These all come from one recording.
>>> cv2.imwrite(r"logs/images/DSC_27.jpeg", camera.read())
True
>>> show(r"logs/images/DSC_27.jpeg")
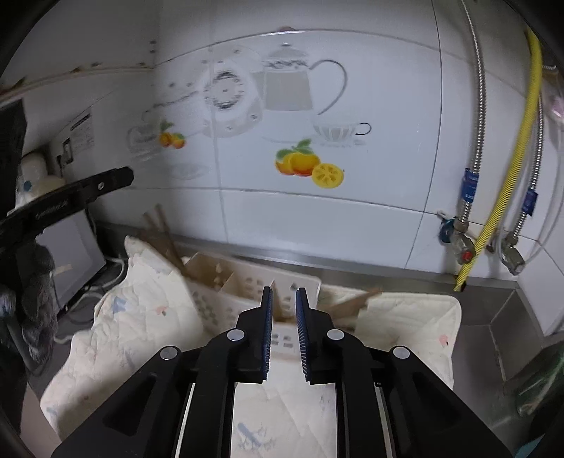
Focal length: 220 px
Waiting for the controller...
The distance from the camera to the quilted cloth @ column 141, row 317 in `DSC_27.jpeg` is 0.372m.
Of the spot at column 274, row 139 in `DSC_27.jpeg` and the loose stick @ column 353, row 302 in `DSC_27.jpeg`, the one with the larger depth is the loose stick @ column 353, row 302 in `DSC_27.jpeg`.
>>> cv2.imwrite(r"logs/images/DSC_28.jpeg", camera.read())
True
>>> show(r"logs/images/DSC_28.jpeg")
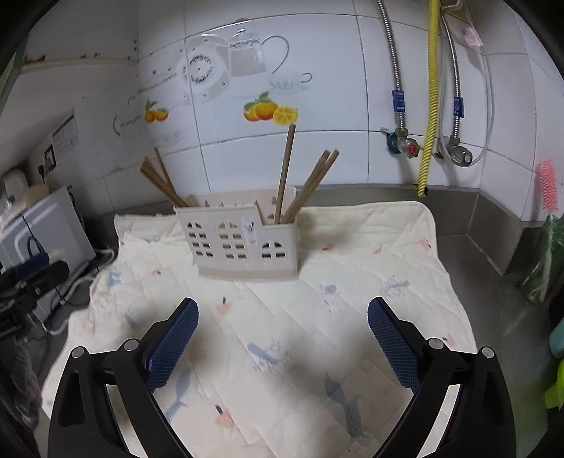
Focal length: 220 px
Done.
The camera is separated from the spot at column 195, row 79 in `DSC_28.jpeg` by 0.312m.
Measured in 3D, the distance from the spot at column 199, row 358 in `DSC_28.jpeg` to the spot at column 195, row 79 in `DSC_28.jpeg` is 0.479m.
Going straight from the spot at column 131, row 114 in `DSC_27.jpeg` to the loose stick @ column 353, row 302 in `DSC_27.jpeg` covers 0.561m.
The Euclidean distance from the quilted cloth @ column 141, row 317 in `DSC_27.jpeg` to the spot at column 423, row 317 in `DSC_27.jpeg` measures 0.562m.
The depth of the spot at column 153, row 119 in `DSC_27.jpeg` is 0.308m.
